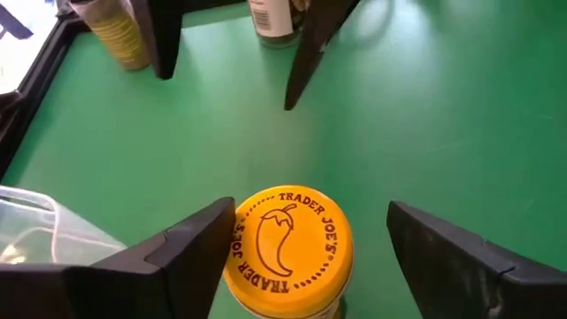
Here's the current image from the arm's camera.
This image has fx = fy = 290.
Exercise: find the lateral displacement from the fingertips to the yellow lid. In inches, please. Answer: From here, 0.3 inches left.
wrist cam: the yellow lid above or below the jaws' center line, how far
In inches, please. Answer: It's 0.2 inches down.
